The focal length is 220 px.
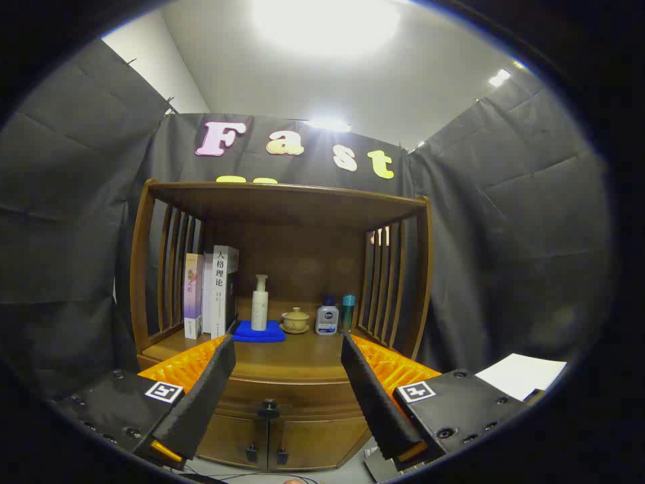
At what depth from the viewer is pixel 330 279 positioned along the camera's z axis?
693 mm

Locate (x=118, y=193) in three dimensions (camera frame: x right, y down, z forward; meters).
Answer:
(-0.923, -0.277, 0.662)

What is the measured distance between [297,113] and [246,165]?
147.9 cm

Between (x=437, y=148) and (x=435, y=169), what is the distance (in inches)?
7.81

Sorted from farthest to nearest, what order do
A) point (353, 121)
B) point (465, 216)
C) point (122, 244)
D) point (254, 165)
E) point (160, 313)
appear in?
point (353, 121) > point (254, 165) > point (465, 216) > point (122, 244) > point (160, 313)

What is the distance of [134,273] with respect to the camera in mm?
268

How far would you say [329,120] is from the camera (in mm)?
2058

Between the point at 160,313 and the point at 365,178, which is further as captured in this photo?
the point at 365,178

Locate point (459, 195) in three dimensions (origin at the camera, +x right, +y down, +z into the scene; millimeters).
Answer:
(795, -311, 1063)

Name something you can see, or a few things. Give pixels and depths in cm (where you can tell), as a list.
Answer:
- teal container [349, 311]: 59.7 cm
- tabletop [287, 355]: 41.8 cm
- folded blue cloth [266, 335]: 48.7 cm
- white sheet [519, 374]
- small lidded ceramic cup [295, 320]: 55.9 cm
- white pump bottle [259, 304]: 54.0 cm

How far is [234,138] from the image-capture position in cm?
111.3

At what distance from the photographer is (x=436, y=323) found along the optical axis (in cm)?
93.1

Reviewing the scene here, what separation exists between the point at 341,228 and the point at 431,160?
111.3 centimetres

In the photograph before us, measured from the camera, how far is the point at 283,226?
69.2cm

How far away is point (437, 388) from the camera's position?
6.1 centimetres

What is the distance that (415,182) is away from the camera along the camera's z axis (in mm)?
1448

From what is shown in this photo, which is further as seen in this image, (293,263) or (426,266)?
(293,263)

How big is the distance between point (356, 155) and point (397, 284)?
3.926 feet
